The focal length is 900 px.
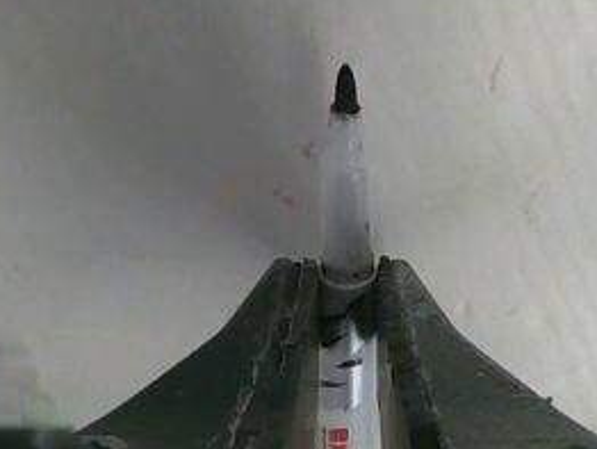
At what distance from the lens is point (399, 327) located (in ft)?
0.360

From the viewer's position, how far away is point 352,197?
14.1 centimetres

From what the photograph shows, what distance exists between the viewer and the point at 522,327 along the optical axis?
0.166m

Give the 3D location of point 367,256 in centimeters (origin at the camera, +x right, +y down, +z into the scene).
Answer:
(1.2, 0.5, 14.7)

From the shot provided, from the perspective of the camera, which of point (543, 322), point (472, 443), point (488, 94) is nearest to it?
point (472, 443)

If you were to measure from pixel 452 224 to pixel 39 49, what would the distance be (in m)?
0.074

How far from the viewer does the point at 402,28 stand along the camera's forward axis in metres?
0.136

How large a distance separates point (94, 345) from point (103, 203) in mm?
31

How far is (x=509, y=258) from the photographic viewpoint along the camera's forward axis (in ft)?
0.519

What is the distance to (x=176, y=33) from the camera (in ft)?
0.451

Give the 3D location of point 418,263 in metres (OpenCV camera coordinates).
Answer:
(0.021, 0.007, 0.159)

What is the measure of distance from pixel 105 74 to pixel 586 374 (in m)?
0.106

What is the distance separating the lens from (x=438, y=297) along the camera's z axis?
0.163 metres

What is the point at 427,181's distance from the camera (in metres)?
0.150

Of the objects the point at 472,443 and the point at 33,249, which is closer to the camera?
the point at 472,443

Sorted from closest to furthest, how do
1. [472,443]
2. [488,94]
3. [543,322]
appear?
[472,443] < [488,94] < [543,322]

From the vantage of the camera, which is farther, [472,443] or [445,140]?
[445,140]

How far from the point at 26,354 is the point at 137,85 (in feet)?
0.200

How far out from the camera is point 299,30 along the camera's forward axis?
0.137 m

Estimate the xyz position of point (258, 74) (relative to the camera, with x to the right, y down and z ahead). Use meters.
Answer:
(-0.006, -0.024, 0.141)

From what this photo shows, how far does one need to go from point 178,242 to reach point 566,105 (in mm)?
70

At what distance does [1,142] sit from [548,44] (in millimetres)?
90

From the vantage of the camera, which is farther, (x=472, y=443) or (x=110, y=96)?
(x=110, y=96)
